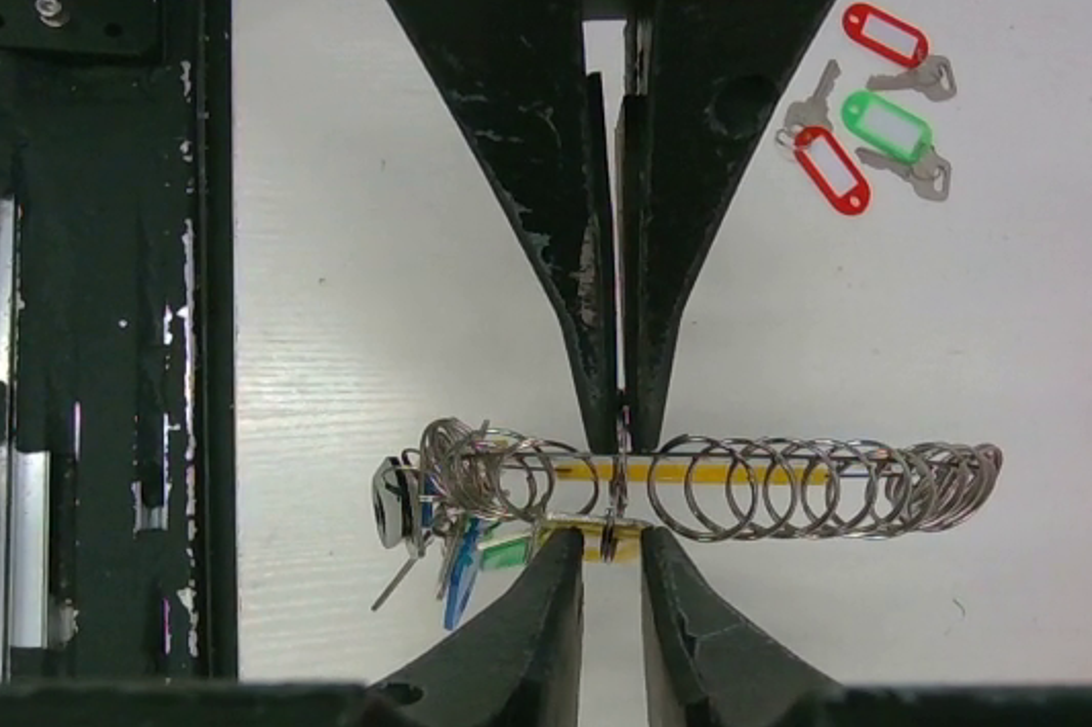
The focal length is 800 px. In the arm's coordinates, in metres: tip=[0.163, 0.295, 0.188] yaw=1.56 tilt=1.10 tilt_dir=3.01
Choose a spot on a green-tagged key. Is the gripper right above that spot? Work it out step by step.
Green-tagged key: at (898, 132)
Where the gripper would land: (610, 542)
Error right in the image ~ 0.188 m
Error up in the image ~ 0.223 m
Image right, in the arm's axes = (cos(yaw), sin(yaw)) = (cos(1.56), sin(1.56)) = (0.011, 1.000)
Image up, in the arm's axes = (-sin(yaw), cos(yaw)) = (-1.000, 0.011)
Move = error right * image right + error up * image up = 0.188 * (0.011, 1.000) + 0.223 * (-1.000, 0.011) = (-0.221, 0.190) m
Target = tip + move = (0.163, 0.295) + (-0.221, 0.190) = (-0.058, 0.485) m
Length of the move = sqrt((-0.221)**2 + 0.190**2) = 0.291 m
Lined up (within 0.02 m)? 0.291 >= 0.02, so no
